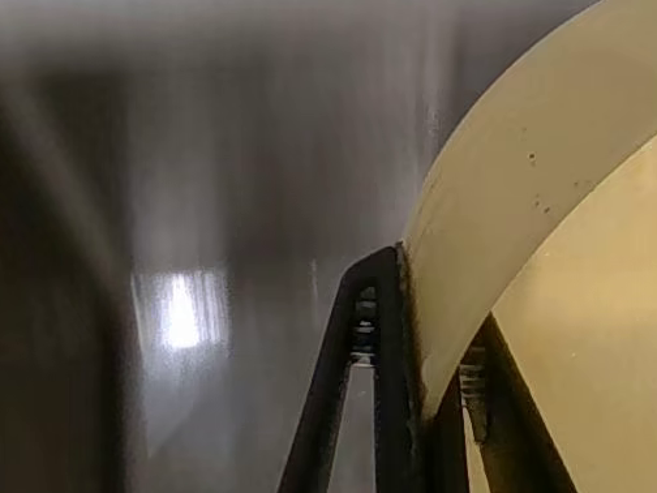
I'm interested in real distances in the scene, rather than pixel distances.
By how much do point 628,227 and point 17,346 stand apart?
193mm

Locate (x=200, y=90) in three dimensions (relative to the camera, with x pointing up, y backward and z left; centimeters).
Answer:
(5.6, -31.4, 4.7)

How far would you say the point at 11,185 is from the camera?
0.275m

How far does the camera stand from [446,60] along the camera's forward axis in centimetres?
30.7

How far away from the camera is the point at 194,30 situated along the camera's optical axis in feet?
0.932

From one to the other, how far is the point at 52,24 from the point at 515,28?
0.505 feet

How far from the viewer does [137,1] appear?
27.0 centimetres

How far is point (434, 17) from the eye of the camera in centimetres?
29.7

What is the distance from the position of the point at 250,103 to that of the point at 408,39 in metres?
0.064

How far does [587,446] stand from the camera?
6.58 inches

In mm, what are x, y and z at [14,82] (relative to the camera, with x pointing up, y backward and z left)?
(50, -267, 98)

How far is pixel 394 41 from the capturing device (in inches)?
11.84

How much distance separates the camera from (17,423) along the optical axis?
0.259 metres

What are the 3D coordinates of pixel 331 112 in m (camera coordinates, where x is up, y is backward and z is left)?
(0.051, -0.334, -0.001)

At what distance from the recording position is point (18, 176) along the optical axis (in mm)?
283
